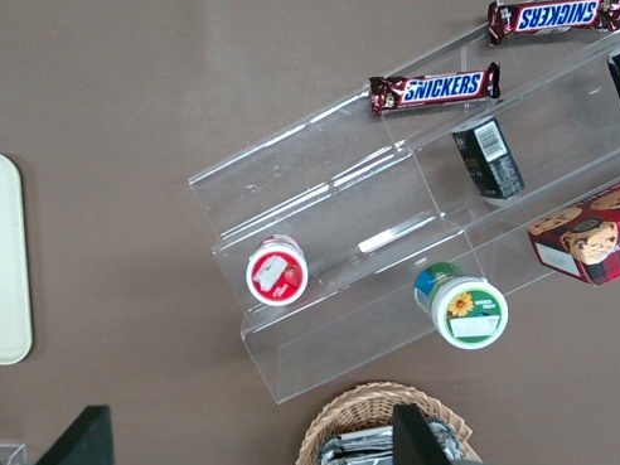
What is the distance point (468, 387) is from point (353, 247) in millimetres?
223

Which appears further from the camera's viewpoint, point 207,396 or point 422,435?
point 207,396

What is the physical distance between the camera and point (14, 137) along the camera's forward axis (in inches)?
21.84

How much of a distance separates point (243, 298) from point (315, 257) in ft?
0.320

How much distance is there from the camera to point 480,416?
0.621 meters

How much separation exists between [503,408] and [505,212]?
252mm

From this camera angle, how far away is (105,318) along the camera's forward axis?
589mm

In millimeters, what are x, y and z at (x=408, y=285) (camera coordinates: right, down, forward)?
(114, 61, 581)

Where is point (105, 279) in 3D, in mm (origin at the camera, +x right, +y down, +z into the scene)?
(-242, 55, 581)

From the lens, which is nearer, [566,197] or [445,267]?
[445,267]

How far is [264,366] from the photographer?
564 mm

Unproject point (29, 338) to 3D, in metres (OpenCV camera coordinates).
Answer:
(-0.337, 0.127, 0.589)

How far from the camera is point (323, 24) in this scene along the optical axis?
54.3 cm

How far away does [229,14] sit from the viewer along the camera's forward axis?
1.773 ft

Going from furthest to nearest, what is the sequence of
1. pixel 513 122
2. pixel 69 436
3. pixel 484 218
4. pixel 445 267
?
1. pixel 513 122
2. pixel 484 218
3. pixel 445 267
4. pixel 69 436

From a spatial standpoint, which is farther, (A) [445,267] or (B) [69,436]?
(A) [445,267]

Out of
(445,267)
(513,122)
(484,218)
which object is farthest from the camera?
(513,122)

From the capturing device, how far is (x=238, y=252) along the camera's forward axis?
56.9cm

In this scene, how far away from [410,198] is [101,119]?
1.177 ft

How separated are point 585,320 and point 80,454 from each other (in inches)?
24.12

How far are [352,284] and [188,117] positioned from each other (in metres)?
0.264

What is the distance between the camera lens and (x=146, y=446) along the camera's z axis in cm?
61.4

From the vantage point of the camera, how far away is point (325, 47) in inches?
21.54
